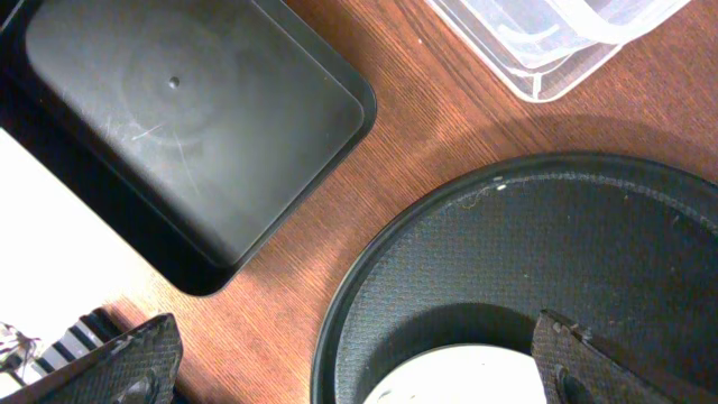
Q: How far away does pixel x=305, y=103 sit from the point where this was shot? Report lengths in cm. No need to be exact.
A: The camera is 27 cm from pixel x=305, y=103.
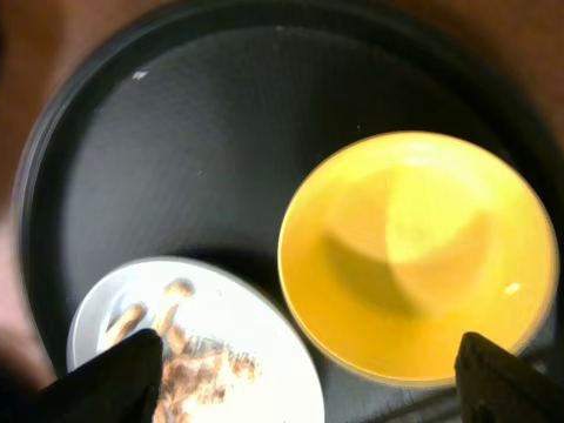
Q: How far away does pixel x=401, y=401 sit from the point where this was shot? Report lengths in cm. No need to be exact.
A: The camera is 24 cm from pixel x=401, y=401.
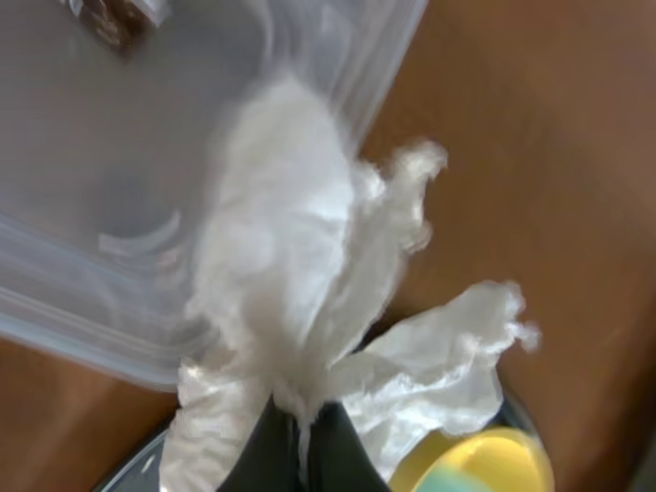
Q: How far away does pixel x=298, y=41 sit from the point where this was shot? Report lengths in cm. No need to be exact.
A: The camera is 23 cm from pixel x=298, y=41.
